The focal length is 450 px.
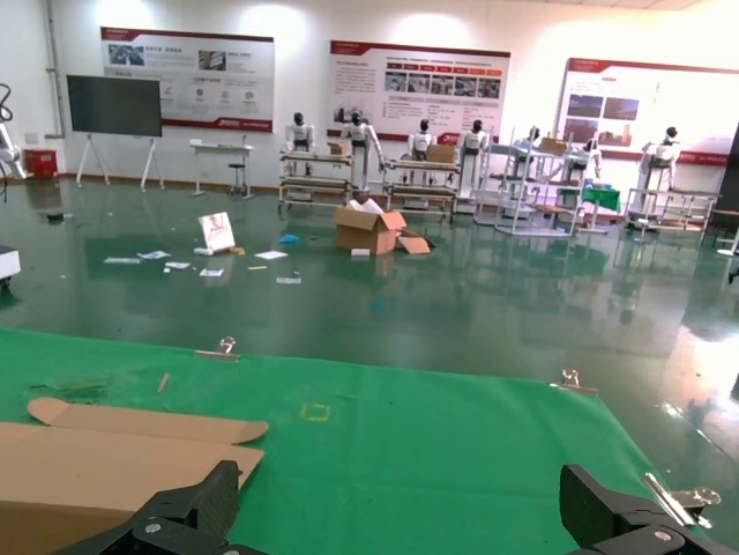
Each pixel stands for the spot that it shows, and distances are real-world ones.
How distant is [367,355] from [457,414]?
1860mm

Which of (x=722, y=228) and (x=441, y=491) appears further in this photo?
(x=722, y=228)

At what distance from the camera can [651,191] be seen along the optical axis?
7.057m

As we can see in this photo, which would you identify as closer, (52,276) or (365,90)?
(52,276)

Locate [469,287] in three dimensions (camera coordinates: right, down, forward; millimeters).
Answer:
(827, 59, 3851)

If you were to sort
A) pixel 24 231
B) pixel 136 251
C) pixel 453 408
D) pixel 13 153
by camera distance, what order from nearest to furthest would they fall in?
pixel 453 408 < pixel 13 153 < pixel 136 251 < pixel 24 231

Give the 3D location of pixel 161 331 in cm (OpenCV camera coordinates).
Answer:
(-117.3, 28.3, 250.6)

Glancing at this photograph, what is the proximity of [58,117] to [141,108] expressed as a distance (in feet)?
4.846

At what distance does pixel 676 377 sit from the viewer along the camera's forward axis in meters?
2.679

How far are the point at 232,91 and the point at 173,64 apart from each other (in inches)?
38.91

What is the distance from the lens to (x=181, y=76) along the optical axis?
724.9 centimetres

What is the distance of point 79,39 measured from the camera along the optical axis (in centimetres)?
694.8

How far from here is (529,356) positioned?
8.916ft

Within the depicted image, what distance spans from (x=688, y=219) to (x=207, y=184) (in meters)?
7.999

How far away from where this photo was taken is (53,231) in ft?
14.122

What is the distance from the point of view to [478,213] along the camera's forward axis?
23.193 feet

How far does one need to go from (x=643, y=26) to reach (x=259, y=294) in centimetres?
742.8

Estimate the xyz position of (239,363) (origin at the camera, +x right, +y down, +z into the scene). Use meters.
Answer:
(-0.218, 0.137, 0.745)

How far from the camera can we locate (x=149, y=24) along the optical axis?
22.962 feet

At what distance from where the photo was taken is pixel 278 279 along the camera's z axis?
356.7 cm

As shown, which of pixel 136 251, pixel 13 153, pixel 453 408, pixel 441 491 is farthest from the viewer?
pixel 136 251

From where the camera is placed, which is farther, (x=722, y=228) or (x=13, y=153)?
(x=722, y=228)

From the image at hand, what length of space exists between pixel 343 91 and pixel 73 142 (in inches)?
176.04
